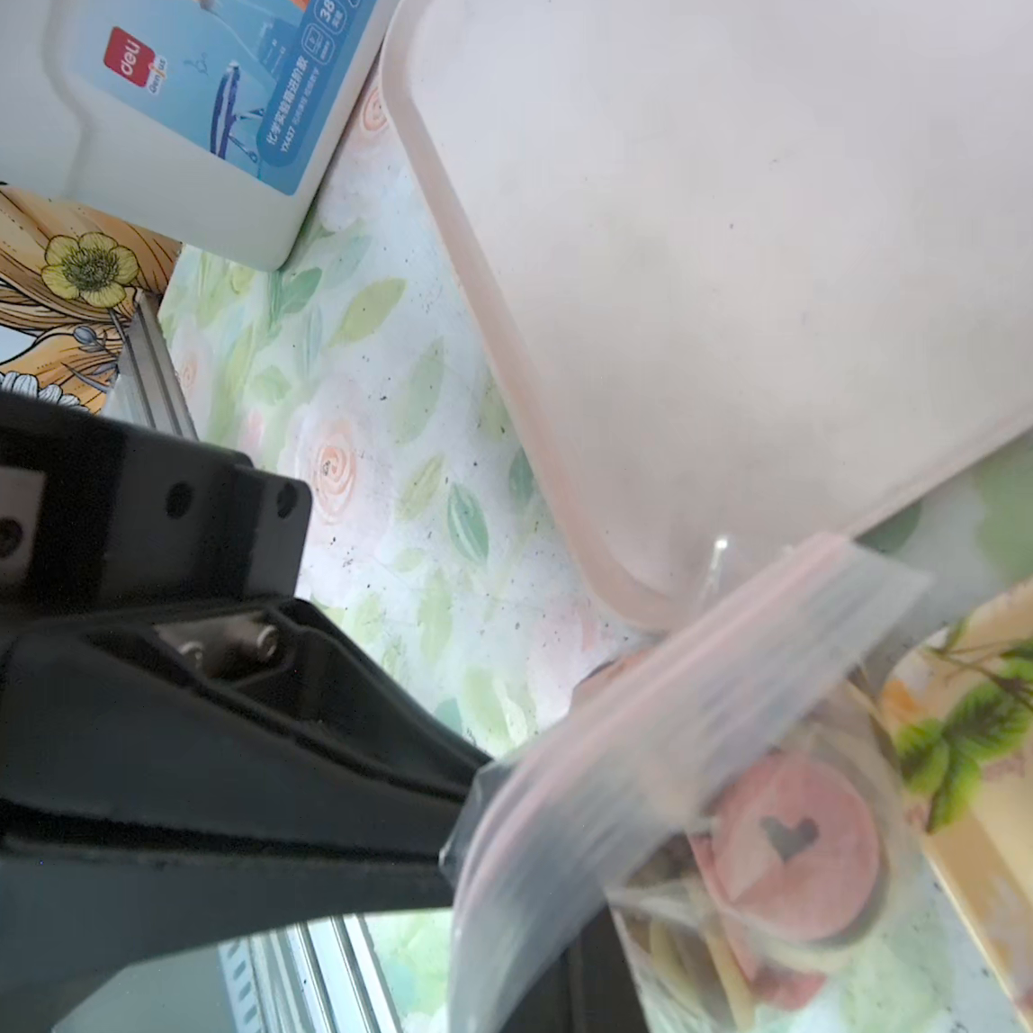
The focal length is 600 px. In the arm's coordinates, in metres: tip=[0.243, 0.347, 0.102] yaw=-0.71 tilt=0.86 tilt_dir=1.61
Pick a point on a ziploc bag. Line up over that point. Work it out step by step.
Ziploc bag: pixel (543, 884)
Spot straight below the gripper: (571, 896)
Offset right in the picture ≈ 0.008 m, after correcting for the viewing angle (in raw pixels, the point is left of the landing spot)
Offset up in the picture ≈ 0.008 m
Picture right, in the arm's axes = (cos(yaw), sin(yaw)) = (cos(-0.71), sin(-0.71)) = (0.758, -0.652)
Picture up, in the arm's axes = (-sin(yaw), cos(yaw)) = (0.652, 0.758)
Move = offset right × picture right + offset up × picture up = 0.008 × (0.758, -0.652) + 0.008 × (0.652, 0.758) = (0.011, 0.001) m
Target = tip + move = (0.243, 0.347) + (0.011, 0.001) = (0.254, 0.348) m
Distance to move = √(0.011² + 0.001²) = 0.011 m
Lined up before moving (within 0.02 m)? 0.011 < 0.02, so yes
